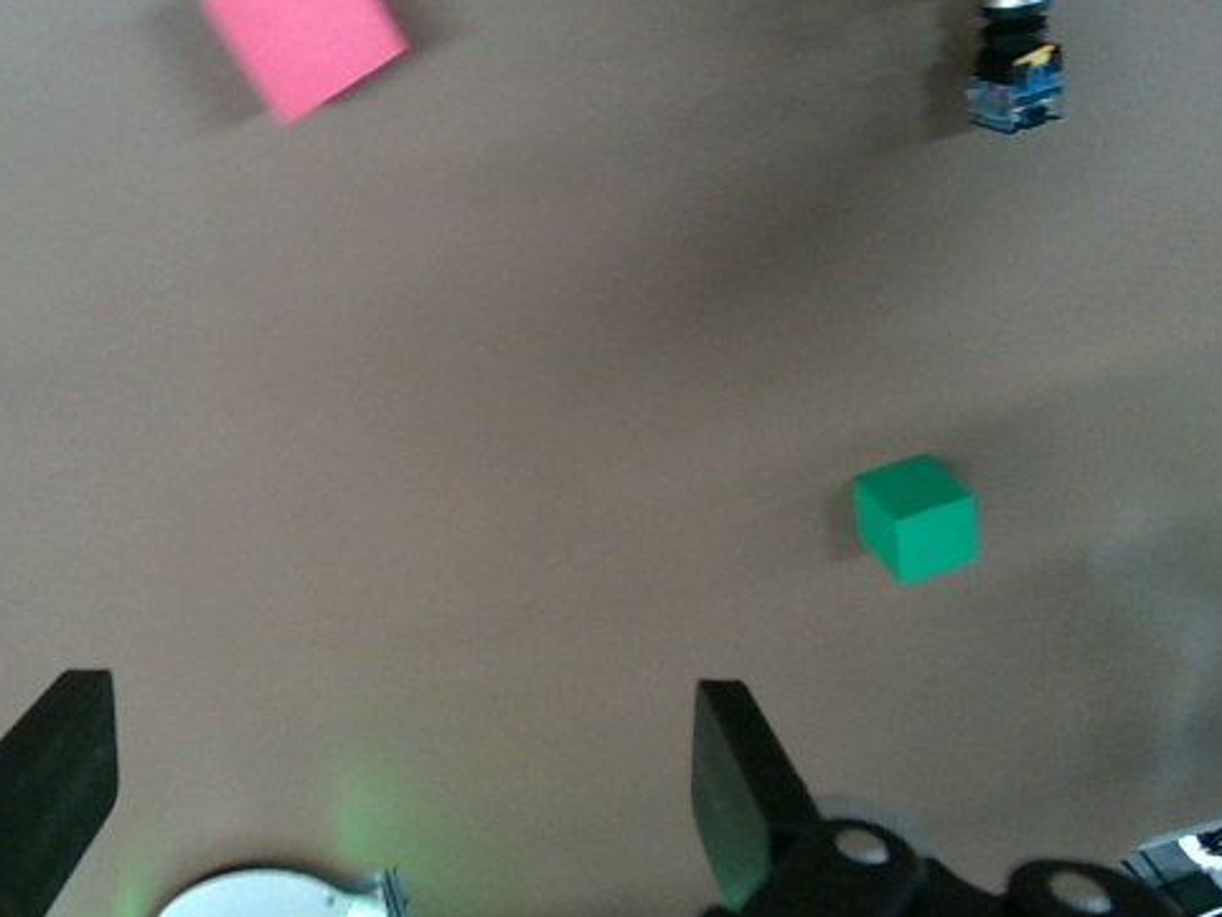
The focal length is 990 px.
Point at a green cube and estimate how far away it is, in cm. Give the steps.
Location: (913, 509)
Edge pixels: (859, 537), (970, 500)
Apparent size = sqrt((970 - 859)^2 + (537 - 500)^2) = 117 px
Actual size: about 6.9 cm
Depth = focal length * actual size / apparent size = 990 * 6.9 / 117 = 58.4 cm
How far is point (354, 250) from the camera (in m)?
0.498
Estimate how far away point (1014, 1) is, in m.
0.471
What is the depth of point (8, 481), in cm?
51.7
